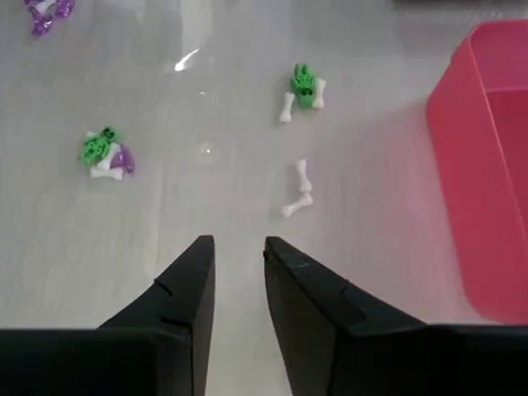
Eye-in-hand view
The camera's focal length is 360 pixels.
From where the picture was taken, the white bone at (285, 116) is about 27.1 centimetres away.
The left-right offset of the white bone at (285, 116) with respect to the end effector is 4.3 centimetres right.
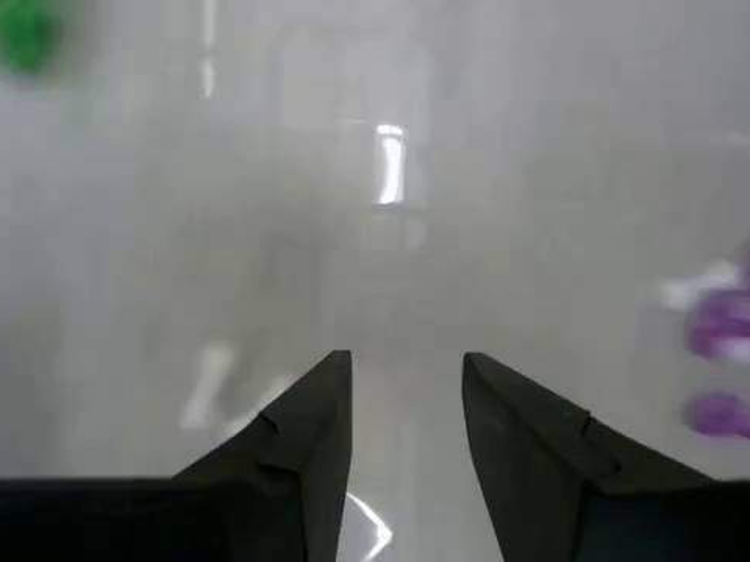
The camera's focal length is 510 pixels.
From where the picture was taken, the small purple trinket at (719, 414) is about 16.7 centimetres away.
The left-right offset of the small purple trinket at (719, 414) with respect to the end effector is 10.8 centimetres right.
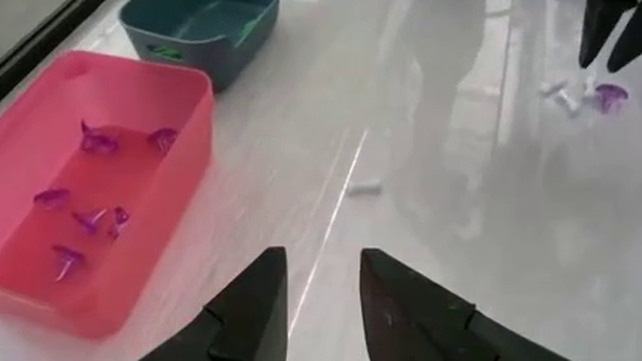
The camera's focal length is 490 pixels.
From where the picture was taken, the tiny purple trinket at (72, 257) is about 31.9 centimetres away.
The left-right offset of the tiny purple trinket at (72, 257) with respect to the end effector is 14.9 centimetres left.
